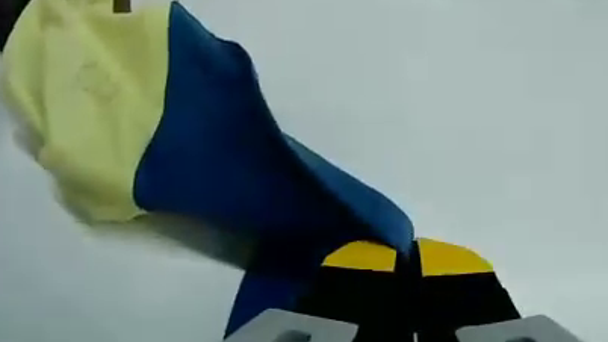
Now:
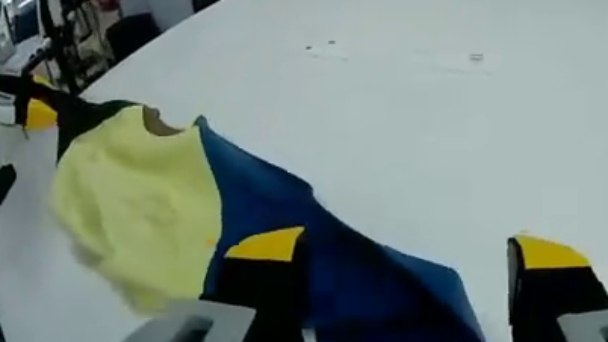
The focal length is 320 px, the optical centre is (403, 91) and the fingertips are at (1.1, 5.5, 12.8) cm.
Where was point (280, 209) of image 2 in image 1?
[230, 95]
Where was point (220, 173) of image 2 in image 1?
[178, 55]
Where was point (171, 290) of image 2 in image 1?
[106, 174]
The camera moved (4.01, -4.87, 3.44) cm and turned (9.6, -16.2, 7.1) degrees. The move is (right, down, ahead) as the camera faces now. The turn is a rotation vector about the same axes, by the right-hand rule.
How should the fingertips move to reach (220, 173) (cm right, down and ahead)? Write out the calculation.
Match in image 1: (178, 55)
Lens distortion: too large to triangulate
Depth by eye ~ 21.7 cm
Right of the camera ~ -14.5 cm
Down from the camera ~ 6.4 cm
Offset = (right, down, depth) - fingertips = (-14.5, 6.4, 21.7) - (1.1, 5.5, 12.8) = (-15.6, 0.9, 8.9) cm
Would the fingertips close on that exact spot? no
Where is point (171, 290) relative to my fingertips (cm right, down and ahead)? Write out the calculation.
Match in image 1: (106, 174)
Lens distortion: too large to triangulate
Depth by eye ~ 14.0 cm
Right of the camera ~ -15.6 cm
Down from the camera ~ 13.4 cm
Offset = (right, down, depth) - fingertips = (-15.6, 13.4, 14.0) - (1.1, 5.5, 12.8) = (-16.7, 7.9, 1.2) cm
Would the fingertips close on that exact spot? no
